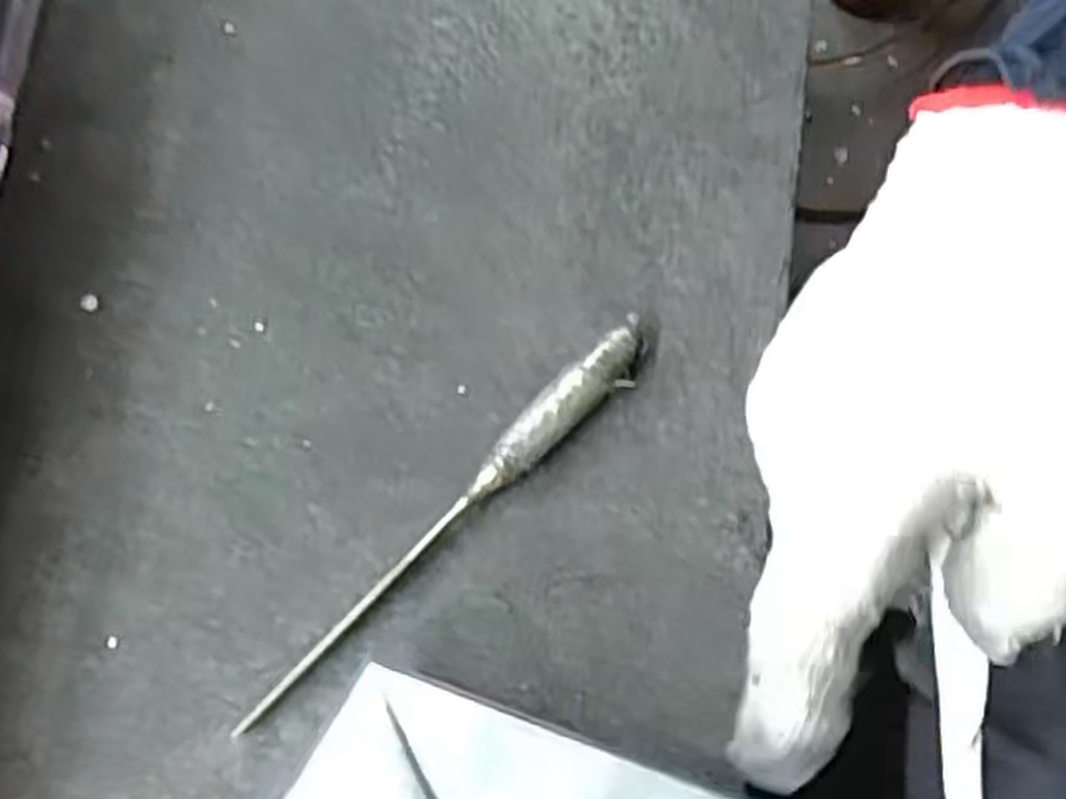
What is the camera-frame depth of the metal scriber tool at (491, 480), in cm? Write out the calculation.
Opposite edges: (232, 730), (644, 353)
Actual span parallel to the image plane ≈ 18.1 cm
Span in pixels = sqrt((644 - 232)^2 + (730 - 353)^2) = 558 px
Focal length ≈ 1000 px
Distance = focal length * actual span / span in pixels = 1000 * 18.1 / 558 = 32.4 cm
